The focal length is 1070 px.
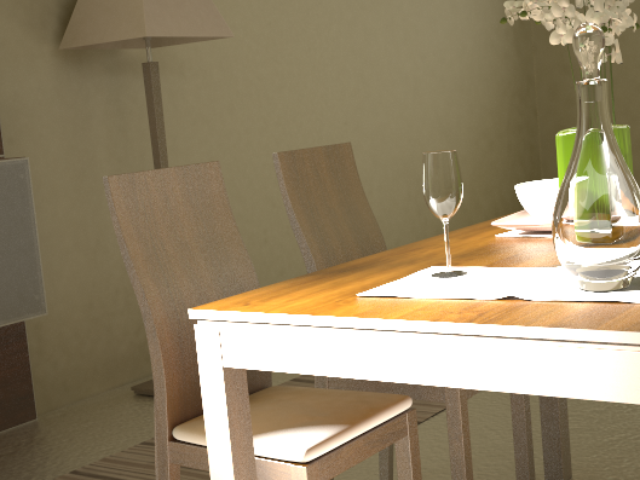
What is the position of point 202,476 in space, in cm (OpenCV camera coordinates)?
(-37, 74, 341)

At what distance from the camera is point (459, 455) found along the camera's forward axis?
2.58m

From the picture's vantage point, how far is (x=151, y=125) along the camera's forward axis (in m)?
4.41

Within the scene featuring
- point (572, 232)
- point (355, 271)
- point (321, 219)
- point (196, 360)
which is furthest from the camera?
point (321, 219)

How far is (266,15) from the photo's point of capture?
5465mm

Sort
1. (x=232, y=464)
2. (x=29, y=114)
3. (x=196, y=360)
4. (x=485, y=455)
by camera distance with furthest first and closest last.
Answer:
(x=29, y=114), (x=485, y=455), (x=196, y=360), (x=232, y=464)

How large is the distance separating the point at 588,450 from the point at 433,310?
1.80m

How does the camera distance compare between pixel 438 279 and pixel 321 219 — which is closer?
pixel 438 279

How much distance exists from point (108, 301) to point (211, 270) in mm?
2264

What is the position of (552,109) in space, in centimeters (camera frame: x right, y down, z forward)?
(173, -97, 790)

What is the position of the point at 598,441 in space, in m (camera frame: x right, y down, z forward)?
(0.88, 0.64, 3.36)

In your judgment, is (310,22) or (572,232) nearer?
(572,232)

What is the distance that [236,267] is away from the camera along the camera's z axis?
254 centimetres

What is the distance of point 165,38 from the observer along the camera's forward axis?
15.3 feet

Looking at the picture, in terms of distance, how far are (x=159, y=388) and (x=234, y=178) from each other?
3009 mm

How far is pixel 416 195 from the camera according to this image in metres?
6.61

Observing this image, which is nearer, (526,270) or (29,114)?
(526,270)

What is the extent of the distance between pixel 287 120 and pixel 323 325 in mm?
3938

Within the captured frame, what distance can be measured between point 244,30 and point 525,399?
3006 mm

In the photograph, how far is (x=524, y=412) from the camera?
287 cm

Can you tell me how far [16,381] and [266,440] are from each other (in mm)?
2324

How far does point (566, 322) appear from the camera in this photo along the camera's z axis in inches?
59.8

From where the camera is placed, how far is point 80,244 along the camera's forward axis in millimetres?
4518
